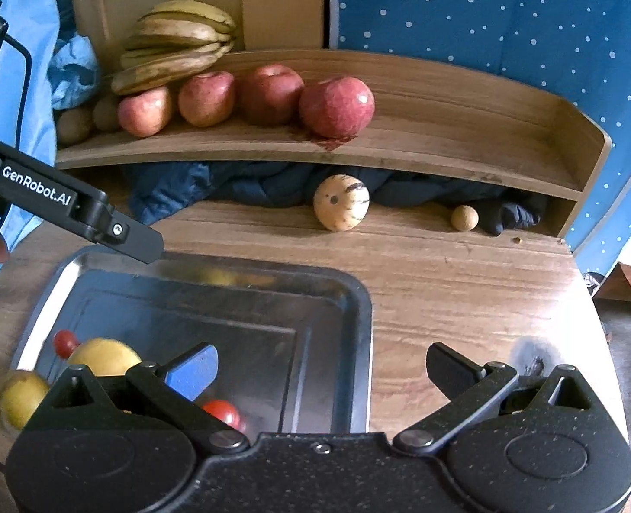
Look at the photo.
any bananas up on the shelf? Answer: Yes, there's a bunch of bananas at the left end of the shelf.
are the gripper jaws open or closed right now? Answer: open
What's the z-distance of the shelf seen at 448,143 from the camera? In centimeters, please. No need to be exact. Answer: 29 cm
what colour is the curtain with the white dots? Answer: The dotted curtain is blue.
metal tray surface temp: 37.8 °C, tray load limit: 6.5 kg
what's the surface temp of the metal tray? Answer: The metal tray's surface temp is 37.8 °C.
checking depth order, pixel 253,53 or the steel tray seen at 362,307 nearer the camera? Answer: The steel tray seen at 362,307
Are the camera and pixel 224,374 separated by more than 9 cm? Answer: Yes
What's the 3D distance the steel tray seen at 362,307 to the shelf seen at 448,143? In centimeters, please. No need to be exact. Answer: 19 cm
